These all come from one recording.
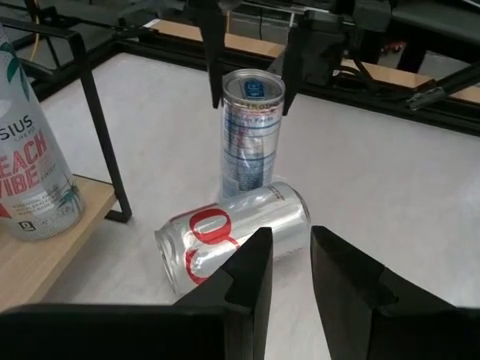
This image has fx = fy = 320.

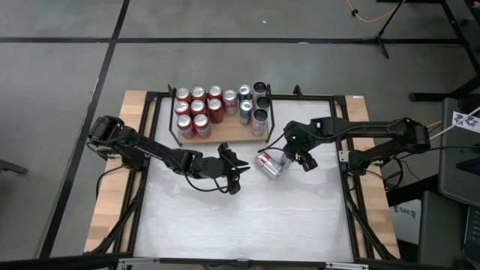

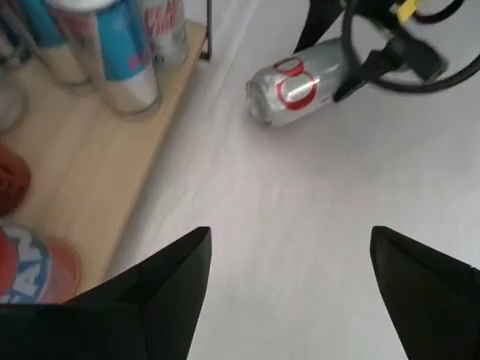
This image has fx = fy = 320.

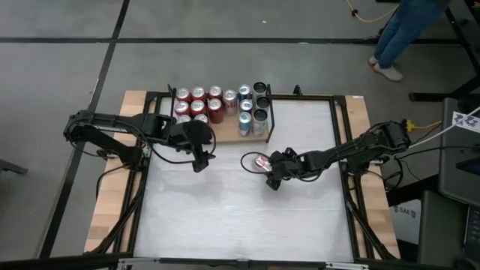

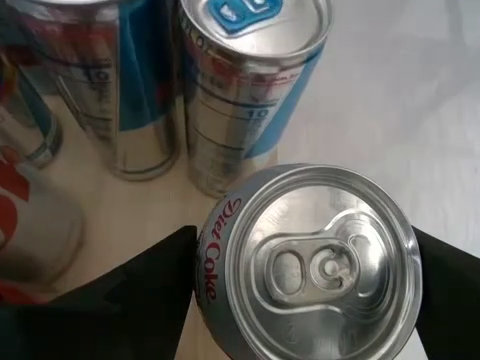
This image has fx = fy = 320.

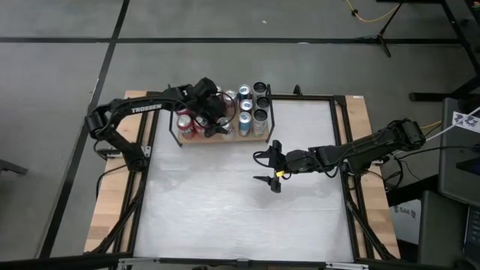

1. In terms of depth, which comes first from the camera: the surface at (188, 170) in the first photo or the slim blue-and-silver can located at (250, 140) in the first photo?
The slim blue-and-silver can located at (250, 140) in the first photo.
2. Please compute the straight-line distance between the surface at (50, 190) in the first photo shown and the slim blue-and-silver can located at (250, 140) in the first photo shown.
Around 155 millimeters.
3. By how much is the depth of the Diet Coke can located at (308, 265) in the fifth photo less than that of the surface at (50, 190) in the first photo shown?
152 millimeters.
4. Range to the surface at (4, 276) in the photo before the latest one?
Around 142 millimeters.
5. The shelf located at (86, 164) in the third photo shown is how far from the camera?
Around 301 millimeters.
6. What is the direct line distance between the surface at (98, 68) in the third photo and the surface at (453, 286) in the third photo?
Around 253 millimeters.
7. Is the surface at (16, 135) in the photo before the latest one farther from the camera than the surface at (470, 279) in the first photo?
No.
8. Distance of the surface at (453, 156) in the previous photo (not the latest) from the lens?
Around 318 millimeters.
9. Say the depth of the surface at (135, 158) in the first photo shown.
Around 400 millimeters.
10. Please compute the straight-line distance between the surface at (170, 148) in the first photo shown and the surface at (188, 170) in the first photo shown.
Around 48 millimeters.
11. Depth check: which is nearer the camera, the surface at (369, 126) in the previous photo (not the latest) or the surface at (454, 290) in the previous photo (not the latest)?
The surface at (454, 290) in the previous photo (not the latest).
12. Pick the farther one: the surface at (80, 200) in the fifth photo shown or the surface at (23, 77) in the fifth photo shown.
The surface at (80, 200) in the fifth photo shown.
